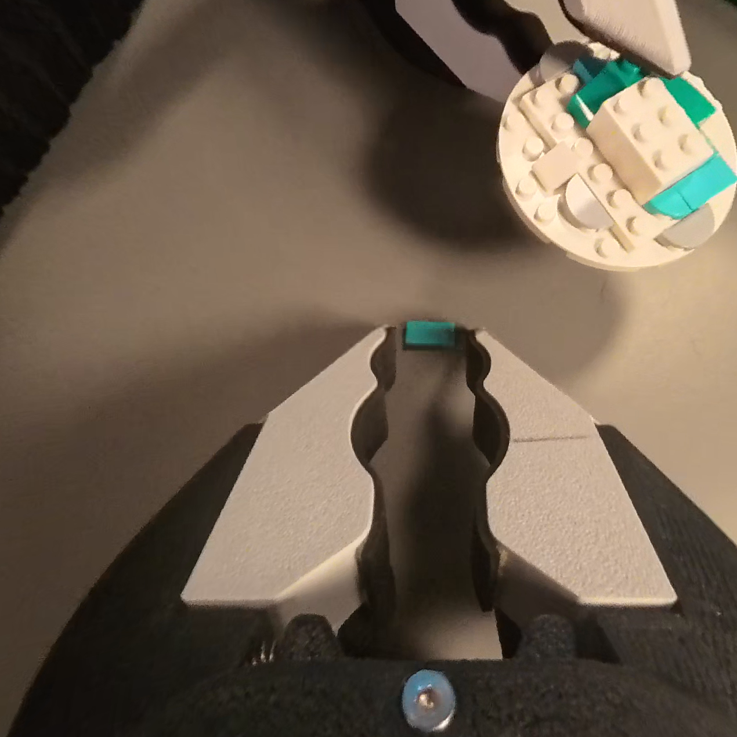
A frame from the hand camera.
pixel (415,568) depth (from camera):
13.5 cm
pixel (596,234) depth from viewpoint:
10.9 cm
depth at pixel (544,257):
15.6 cm
